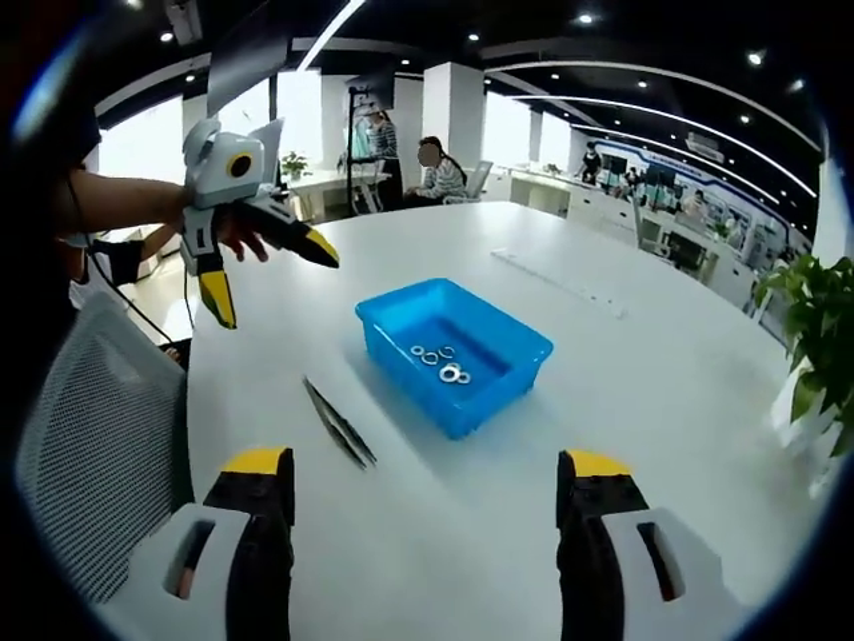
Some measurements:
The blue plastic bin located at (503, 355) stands 5.5 centimetres high.
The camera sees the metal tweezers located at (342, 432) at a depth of 21.8 centimetres.
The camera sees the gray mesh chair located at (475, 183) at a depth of 225.3 centimetres.
